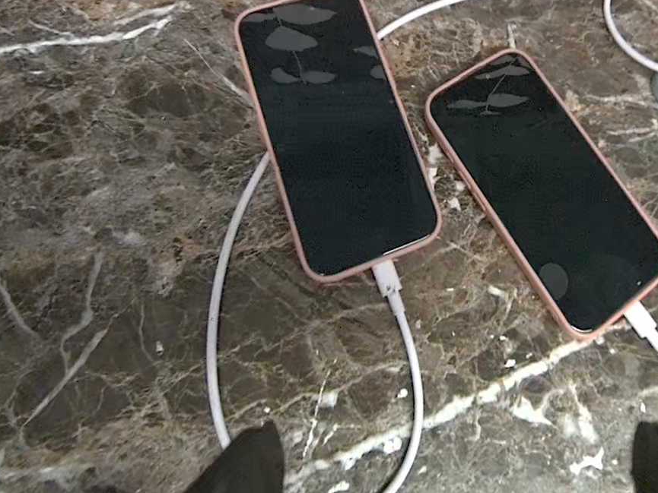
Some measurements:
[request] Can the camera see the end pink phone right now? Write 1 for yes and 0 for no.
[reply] 1
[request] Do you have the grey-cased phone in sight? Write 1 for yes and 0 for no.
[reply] 0
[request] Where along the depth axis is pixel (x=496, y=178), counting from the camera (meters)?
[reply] About 0.266 metres.
